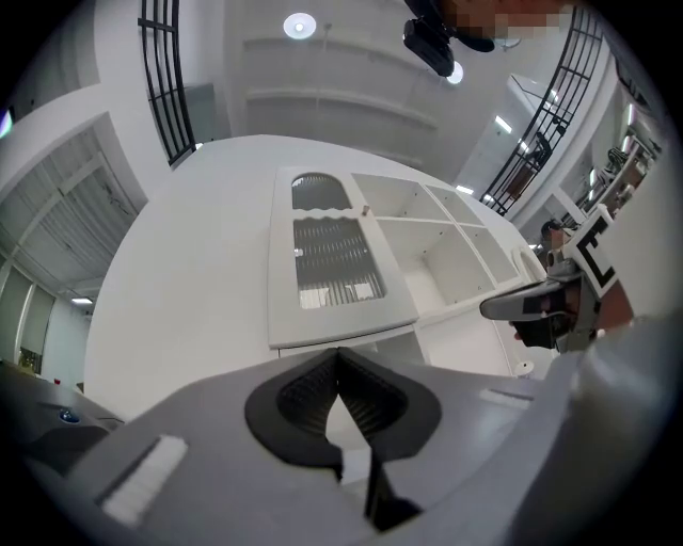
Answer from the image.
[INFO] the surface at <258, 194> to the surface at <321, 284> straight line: 84.6 cm
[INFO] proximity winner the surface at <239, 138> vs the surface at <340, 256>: The surface at <340, 256>
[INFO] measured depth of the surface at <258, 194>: 85.3 cm
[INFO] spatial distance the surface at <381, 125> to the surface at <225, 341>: 576.9 cm
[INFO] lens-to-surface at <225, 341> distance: 42.3 cm
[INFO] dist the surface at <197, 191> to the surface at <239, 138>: 149.3 cm
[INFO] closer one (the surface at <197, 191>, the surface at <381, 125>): The surface at <197, 191>
